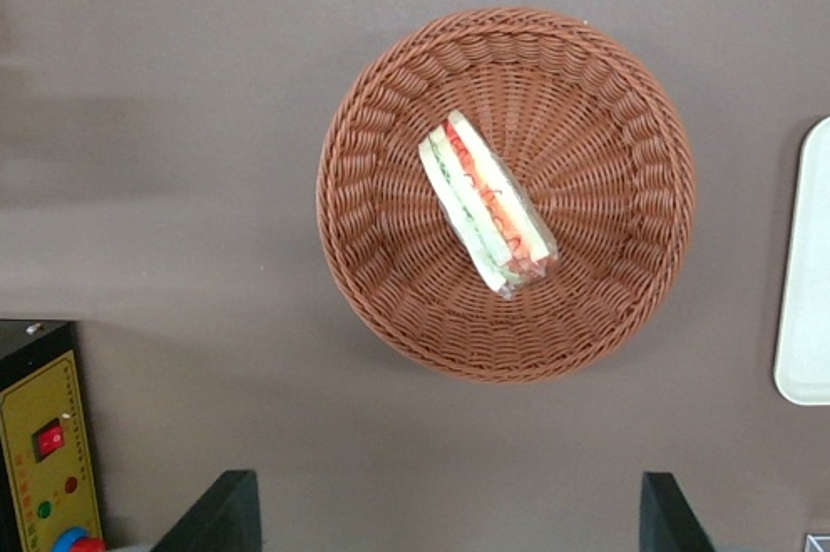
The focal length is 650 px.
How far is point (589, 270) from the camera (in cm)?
56.1
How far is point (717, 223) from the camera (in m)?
0.567
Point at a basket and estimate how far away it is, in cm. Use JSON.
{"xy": [390, 316], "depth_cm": 53.6}
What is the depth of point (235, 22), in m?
0.517
